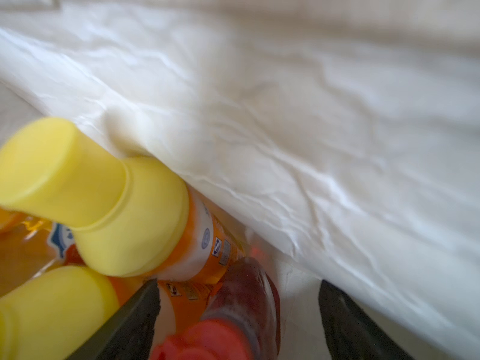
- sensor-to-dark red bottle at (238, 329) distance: 78 millimetres
